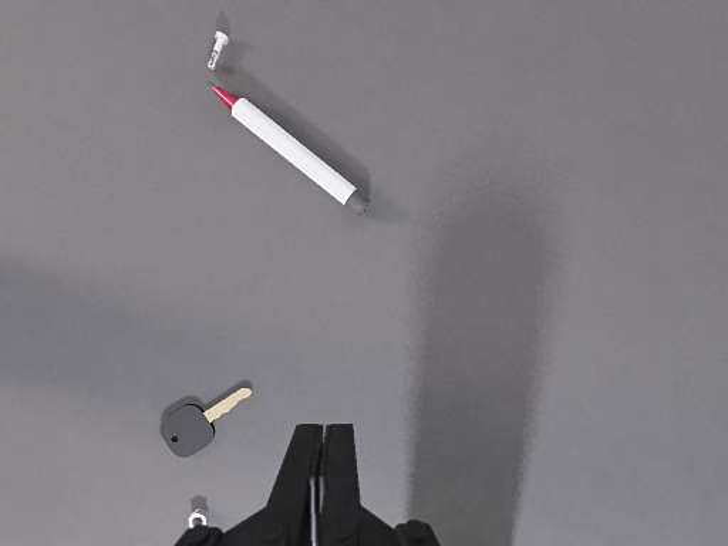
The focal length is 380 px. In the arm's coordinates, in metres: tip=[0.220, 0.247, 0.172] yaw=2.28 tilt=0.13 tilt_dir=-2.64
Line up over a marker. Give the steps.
Marker: pixel (293, 151)
Spot straight below the gripper: (334, 363)
Offset right in the image ~ -0.022 m
Offset up in the image ~ 0.126 m
Image right, in the arm's axes = (cos(yaw), sin(yaw)) = (cos(2.28), sin(2.28)) = (-0.651, 0.759)
Image up, in the arm's axes = (-sin(yaw), cos(yaw)) = (-0.759, -0.651)
Move = offset right * image right + offset up * image up = -0.022 * (-0.651, 0.759) + 0.126 * (-0.759, -0.651) = (-0.081, -0.099) m
Target = tip + move = (0.220, 0.247) + (-0.081, -0.099) = (0.139, 0.148) m
Distance to move = sqrt((-0.081)**2 + (-0.099)**2) = 0.128 m
Lined up before the move (within 0.02 m)? 0.128 >= 0.02, so no
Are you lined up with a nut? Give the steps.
Nut: pixel (199, 514)
Spot straight below the gripper: (334, 363)
Offset right in the image ~ -0.081 m
Offset up in the image ~ -0.088 m
Image right, in the arm's axes = (cos(yaw), sin(yaw)) = (cos(2.28), sin(2.28)) = (-0.651, 0.759)
Image up, in the arm's axes = (-sin(yaw), cos(yaw)) = (-0.759, -0.651)
Move = offset right * image right + offset up * image up = -0.081 * (-0.651, 0.759) + (-0.088) * (-0.759, -0.651) = (0.120, -0.004) m
Target = tip + move = (0.220, 0.247) + (0.120, -0.004) = (0.340, 0.243) m
Distance to move = sqrt(0.120**2 + (-0.004)**2) = 0.120 m
Lined up (within 0.02 m)? 0.120 >= 0.02, so no
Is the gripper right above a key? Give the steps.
Key: pixel (195, 424)
Spot straight below the gripper: (334, 363)
Offset right in the image ~ -0.084 m
Offset up in the image ~ -0.035 m
Image right, in the arm's axes = (cos(yaw), sin(yaw)) = (cos(2.28), sin(2.28)) = (-0.651, 0.759)
Image up, in the arm's axes = (-sin(yaw), cos(yaw)) = (-0.759, -0.651)
Move = offset right * image right + offset up * image up = -0.084 * (-0.651, 0.759) + (-0.035) * (-0.759, -0.651) = (0.081, -0.041) m
Target = tip + move = (0.220, 0.247) + (0.081, -0.041) = (0.301, 0.206) m
Distance to move = sqrt(0.081**2 + (-0.041)**2) = 0.091 m
Lined up (within 0.02 m)? 0.091 >= 0.02, so no
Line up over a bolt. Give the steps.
Bolt: pixel (218, 49)
Spot straight below the gripper: (334, 363)
Offset right in the image ~ -0.065 m
Offset up in the image ~ 0.186 m
Image right, in the arm's axes = (cos(yaw), sin(yaw)) = (cos(2.28), sin(2.28)) = (-0.651, 0.759)
Image up, in the arm's axes = (-sin(yaw), cos(yaw)) = (-0.759, -0.651)
Move = offset right * image right + offset up * image up = -0.065 * (-0.651, 0.759) + 0.186 * (-0.759, -0.651) = (-0.099, -0.170) m
Target = tip + move = (0.220, 0.247) + (-0.099, -0.170) = (0.121, 0.077) m
Distance to move = sqrt((-0.099)**2 + (-0.170)**2) = 0.197 m
Lined up before the move (within 0.02 m)? 0.197 >= 0.02, so no
